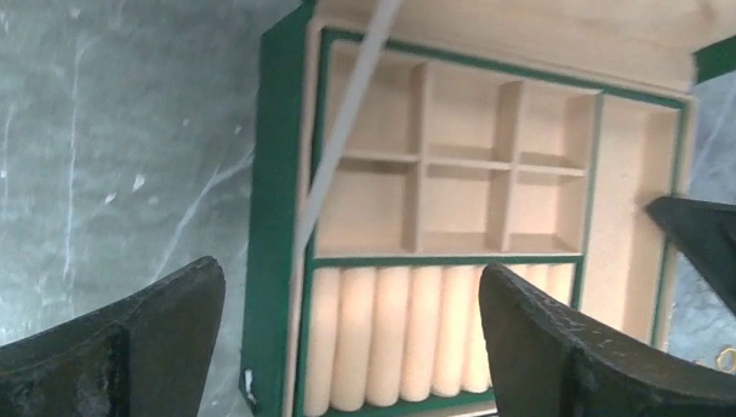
distance from camera to the point at x=263, y=246?
About 227mm.
I need to know which is nearer the camera, the point at x=654, y=103 or the point at x=513, y=280.
The point at x=513, y=280.
Give me the depth of the point at x=408, y=51.
About 211mm.
Tell me how far into the scene the point at x=467, y=375 sits, measured from the camera.
About 244mm.
